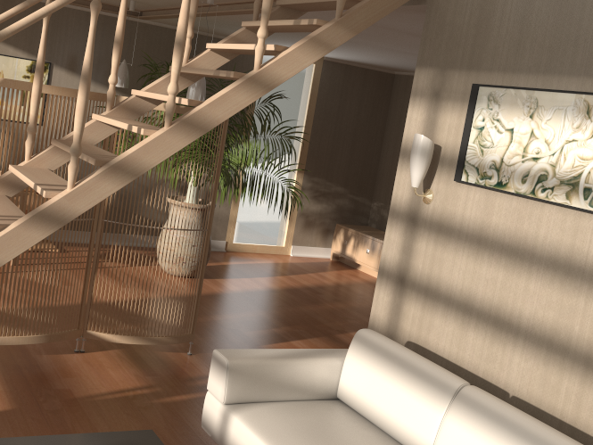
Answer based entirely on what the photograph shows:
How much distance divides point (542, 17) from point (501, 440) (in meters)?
1.86

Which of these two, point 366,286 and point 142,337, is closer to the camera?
point 142,337

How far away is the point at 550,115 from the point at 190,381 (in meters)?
2.63

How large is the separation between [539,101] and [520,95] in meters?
0.12

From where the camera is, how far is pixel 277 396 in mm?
3703

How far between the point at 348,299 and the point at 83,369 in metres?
3.59

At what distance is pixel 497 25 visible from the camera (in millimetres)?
3835

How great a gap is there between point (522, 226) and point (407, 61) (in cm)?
478

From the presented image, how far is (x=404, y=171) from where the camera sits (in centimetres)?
435

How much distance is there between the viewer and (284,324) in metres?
6.50

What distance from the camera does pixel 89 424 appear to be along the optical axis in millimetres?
3991

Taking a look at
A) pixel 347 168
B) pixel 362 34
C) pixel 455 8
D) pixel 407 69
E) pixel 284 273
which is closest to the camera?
pixel 455 8

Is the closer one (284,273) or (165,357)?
(165,357)

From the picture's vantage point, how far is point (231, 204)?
9061mm

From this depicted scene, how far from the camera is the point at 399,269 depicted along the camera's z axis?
170 inches

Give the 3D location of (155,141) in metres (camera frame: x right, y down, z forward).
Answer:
(-0.66, -0.38, 3.65)

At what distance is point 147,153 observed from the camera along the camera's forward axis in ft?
12.0

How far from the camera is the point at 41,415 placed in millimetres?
3987

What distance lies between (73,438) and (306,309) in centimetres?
408

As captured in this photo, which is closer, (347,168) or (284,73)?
(284,73)

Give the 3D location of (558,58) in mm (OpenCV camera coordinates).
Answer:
(1145, -720, 3510)

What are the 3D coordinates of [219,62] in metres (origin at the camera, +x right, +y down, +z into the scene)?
(-0.46, -0.97, 4.74)

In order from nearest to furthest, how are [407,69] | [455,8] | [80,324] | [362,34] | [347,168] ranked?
[455,8] < [80,324] < [362,34] < [407,69] < [347,168]
